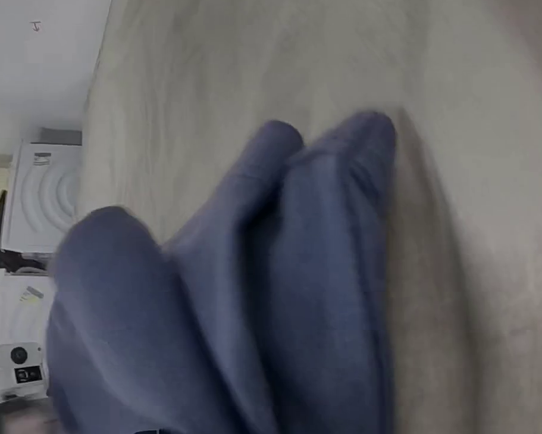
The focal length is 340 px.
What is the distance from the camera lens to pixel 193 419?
0.267 feet

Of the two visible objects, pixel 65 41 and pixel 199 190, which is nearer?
pixel 199 190

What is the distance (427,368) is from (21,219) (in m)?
1.457

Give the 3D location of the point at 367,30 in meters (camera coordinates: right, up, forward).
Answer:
(0.037, 0.063, 0.106)

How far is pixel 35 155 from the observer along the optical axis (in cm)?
123.8

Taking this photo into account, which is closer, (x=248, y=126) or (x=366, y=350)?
(x=366, y=350)

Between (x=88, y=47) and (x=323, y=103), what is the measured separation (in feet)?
4.601

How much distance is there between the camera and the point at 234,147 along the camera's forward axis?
17.9 cm

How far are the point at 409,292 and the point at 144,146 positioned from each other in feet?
1.061

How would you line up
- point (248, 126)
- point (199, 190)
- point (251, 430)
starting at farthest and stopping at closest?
point (199, 190) → point (248, 126) → point (251, 430)

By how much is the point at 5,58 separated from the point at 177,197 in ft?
4.685

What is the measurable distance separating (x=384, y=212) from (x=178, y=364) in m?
0.075

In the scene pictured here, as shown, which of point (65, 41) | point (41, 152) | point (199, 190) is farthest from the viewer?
point (41, 152)

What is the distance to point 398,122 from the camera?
0.098m

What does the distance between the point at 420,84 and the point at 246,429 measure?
109 mm

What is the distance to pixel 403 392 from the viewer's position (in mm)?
85

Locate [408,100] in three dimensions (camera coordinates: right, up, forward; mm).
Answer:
(42, 35, 95)

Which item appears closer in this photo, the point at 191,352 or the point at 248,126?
the point at 191,352

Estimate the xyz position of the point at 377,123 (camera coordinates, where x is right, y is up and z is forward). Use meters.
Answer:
(0.034, 0.029, 0.102)

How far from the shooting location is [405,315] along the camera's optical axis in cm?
9.1

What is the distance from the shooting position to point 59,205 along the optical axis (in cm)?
121.9

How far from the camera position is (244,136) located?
17.1 cm

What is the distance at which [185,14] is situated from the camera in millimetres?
258
